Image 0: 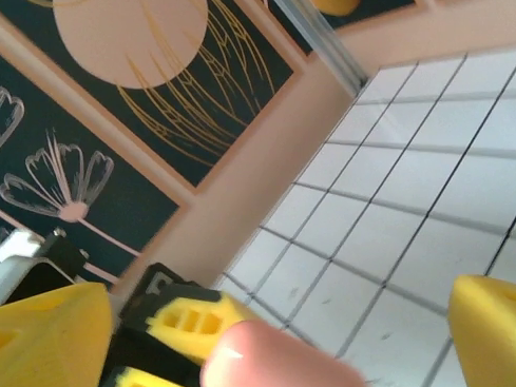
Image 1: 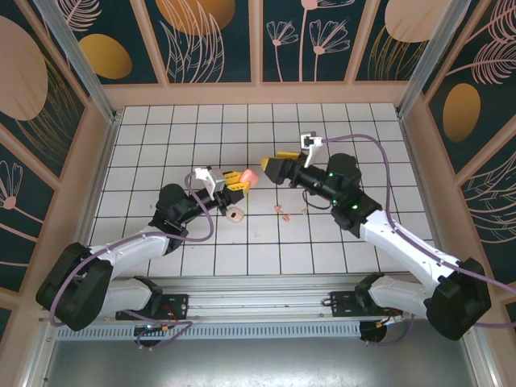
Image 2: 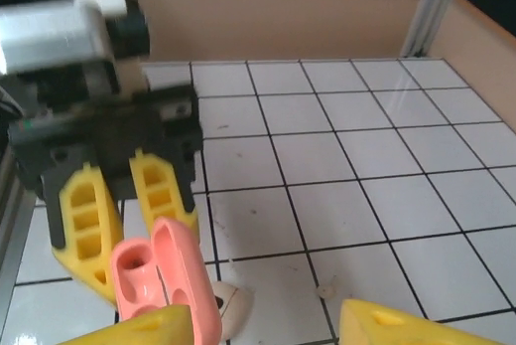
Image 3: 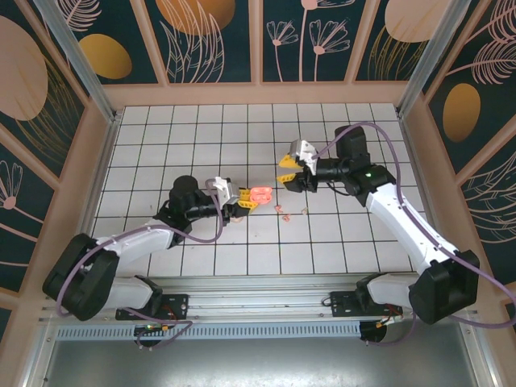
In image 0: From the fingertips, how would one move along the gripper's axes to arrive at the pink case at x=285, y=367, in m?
Should be 0.004 m right, 0.059 m down and 0.026 m forward.
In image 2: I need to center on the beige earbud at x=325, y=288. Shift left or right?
For the beige earbud at x=325, y=288, it's right.
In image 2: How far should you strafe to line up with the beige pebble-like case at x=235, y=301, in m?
Roughly 0.023 m left for the beige pebble-like case at x=235, y=301.
